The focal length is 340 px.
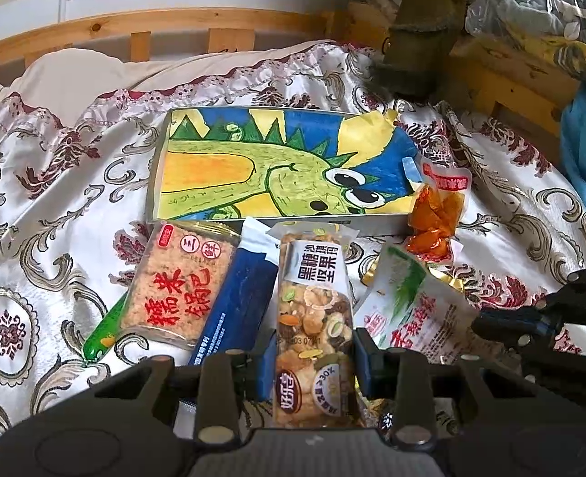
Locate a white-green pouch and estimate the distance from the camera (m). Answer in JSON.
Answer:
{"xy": [408, 299], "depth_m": 0.239}

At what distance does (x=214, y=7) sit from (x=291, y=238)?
80.4cm

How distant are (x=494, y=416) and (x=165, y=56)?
34.01 inches

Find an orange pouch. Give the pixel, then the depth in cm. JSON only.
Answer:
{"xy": [433, 217], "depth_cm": 32.9}

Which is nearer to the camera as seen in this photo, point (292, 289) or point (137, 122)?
point (292, 289)

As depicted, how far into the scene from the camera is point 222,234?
28.9cm

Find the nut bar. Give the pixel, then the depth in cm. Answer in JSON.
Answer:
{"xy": [315, 304], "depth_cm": 15.9}

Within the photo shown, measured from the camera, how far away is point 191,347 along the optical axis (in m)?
0.236

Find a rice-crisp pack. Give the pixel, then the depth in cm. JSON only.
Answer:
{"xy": [174, 286], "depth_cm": 25.1}

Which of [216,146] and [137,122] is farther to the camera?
[137,122]

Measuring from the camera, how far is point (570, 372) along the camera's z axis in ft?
0.354

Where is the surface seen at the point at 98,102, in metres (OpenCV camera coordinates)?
(-0.354, -0.248, 0.500)

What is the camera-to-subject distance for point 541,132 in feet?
1.470

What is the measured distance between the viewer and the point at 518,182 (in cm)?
41.2

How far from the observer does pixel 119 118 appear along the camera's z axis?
20.27 inches

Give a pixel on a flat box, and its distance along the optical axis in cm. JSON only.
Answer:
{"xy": [267, 167], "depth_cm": 43.4}

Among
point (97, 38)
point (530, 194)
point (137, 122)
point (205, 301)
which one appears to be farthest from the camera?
point (97, 38)

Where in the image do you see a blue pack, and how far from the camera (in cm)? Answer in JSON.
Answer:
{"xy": [233, 304], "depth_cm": 24.2}

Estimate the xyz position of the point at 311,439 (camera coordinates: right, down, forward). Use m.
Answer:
(0.003, 0.038, 0.055)

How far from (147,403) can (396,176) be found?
45.6 centimetres

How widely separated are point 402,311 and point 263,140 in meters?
0.335

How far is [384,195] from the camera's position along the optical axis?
1.405ft

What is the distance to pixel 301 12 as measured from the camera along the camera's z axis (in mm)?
803
